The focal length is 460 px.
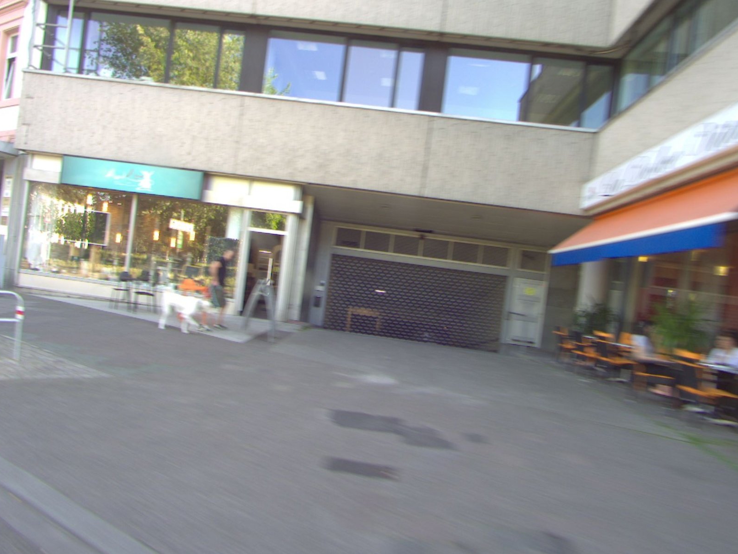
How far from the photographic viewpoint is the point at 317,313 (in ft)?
47.4

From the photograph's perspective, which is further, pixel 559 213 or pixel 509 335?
pixel 509 335

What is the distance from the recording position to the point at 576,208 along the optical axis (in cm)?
1110

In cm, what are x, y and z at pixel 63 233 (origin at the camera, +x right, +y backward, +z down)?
(-816, -1200, -112)

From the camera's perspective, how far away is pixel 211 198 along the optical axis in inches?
458

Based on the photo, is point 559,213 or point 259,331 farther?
point 559,213

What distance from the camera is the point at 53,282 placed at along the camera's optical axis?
1192 cm

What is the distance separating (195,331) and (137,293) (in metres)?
2.16

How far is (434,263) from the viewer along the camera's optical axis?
14299 mm

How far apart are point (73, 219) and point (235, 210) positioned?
174 inches

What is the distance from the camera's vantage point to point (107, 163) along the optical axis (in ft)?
37.9

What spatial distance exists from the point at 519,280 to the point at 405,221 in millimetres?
3957

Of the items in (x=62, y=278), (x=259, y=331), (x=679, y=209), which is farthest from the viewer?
(x=62, y=278)

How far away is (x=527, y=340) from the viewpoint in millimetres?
14086

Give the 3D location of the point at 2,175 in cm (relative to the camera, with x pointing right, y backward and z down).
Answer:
(-1252, -1533, -332)

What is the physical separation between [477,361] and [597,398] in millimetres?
2676

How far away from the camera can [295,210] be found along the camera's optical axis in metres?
11.5

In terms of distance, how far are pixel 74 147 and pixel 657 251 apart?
13.1 meters

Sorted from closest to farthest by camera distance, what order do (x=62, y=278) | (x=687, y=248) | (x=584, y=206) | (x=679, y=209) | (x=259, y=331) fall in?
(x=687, y=248)
(x=679, y=209)
(x=259, y=331)
(x=584, y=206)
(x=62, y=278)

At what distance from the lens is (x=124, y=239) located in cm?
1439

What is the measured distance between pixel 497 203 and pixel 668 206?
3.90m

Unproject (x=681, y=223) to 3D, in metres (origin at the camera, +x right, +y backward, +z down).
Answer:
(4.22, -6.28, -0.69)
